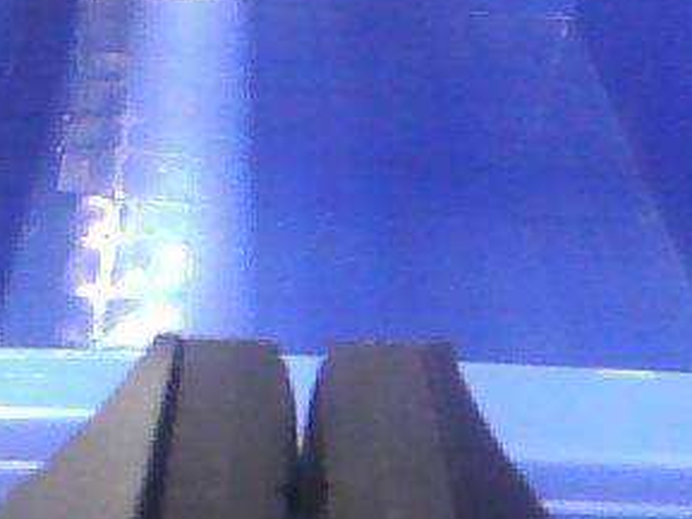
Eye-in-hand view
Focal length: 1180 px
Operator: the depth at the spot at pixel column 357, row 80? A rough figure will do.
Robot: 24 in
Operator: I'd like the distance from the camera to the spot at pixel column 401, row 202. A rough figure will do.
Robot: 21 in
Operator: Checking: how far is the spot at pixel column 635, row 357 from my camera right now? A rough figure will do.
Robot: 19 in
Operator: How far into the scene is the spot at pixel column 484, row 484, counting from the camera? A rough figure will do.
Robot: 4 in
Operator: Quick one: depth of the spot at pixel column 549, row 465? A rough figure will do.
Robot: 9 in
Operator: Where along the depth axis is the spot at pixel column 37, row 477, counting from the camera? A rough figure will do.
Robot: 4 in
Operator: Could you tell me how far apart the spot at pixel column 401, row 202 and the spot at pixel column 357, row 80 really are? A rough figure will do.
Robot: 4 in
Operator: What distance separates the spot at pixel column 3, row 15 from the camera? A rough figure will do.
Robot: 20 in
